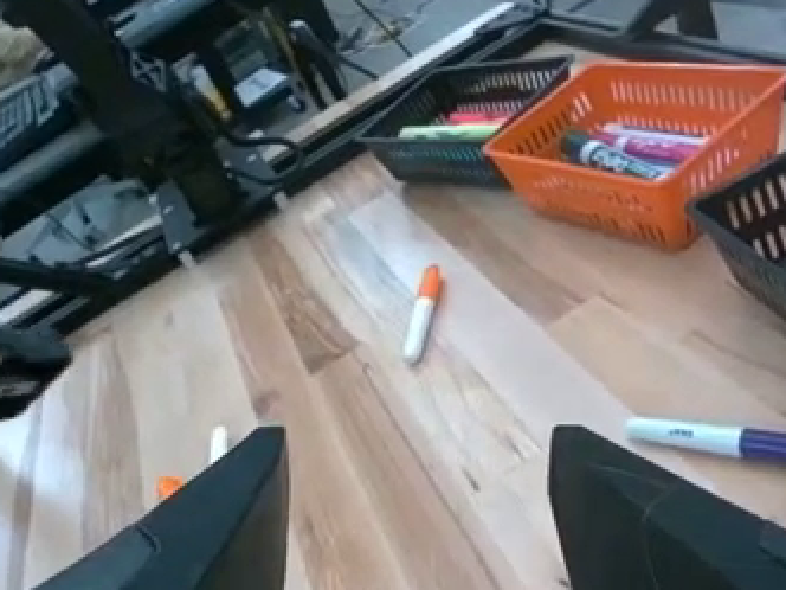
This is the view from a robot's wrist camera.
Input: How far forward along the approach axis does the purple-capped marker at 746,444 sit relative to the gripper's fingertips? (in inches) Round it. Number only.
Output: 7
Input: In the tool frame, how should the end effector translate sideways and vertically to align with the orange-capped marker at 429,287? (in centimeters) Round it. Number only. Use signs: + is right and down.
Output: [4, 10]
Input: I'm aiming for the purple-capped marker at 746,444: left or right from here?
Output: right
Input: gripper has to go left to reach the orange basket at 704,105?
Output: Nope
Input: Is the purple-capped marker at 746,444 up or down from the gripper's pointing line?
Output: down
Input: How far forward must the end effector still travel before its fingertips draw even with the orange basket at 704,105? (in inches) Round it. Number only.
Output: 15
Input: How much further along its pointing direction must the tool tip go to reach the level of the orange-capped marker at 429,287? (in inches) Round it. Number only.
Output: 15
